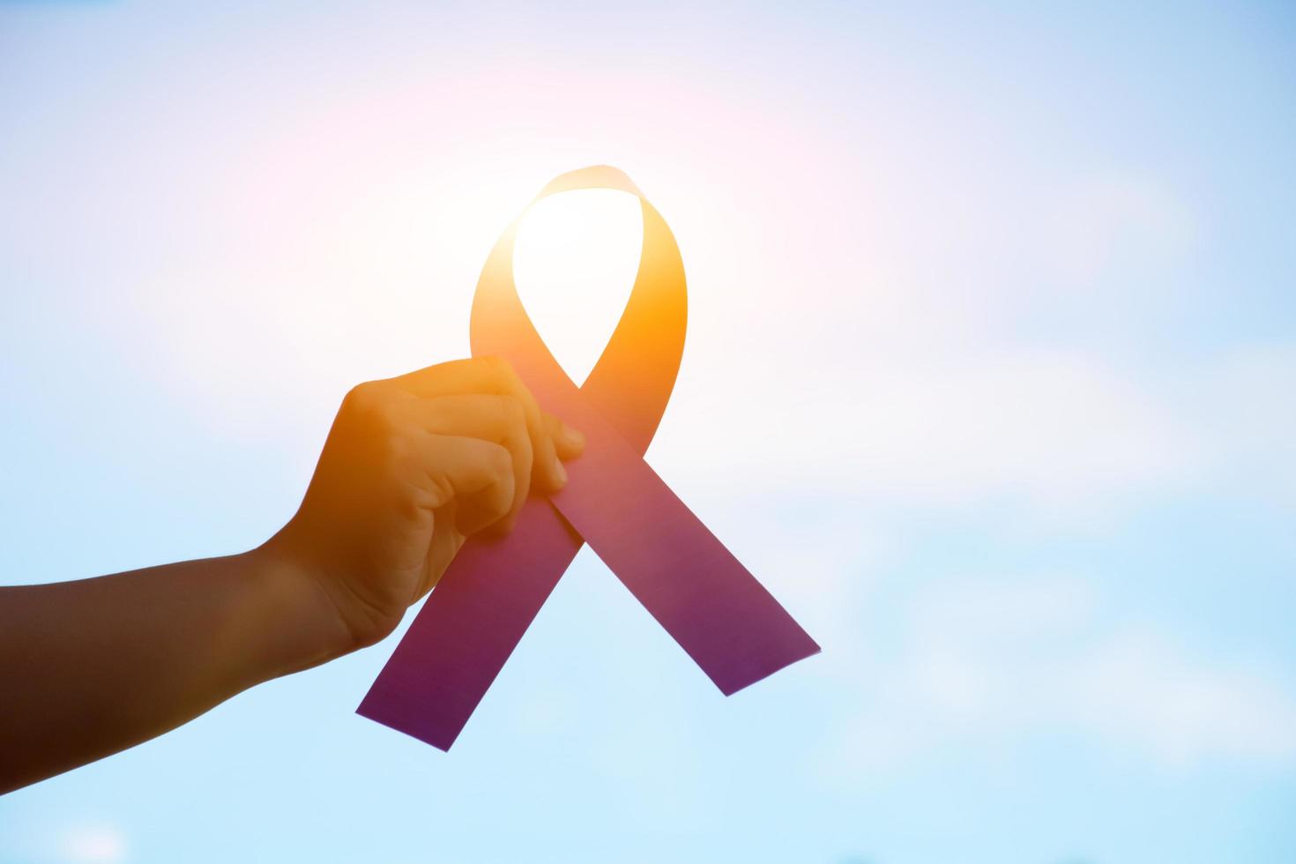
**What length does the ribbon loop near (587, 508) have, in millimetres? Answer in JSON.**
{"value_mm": 220}

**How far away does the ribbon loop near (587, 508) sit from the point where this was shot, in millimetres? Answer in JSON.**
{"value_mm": 525}

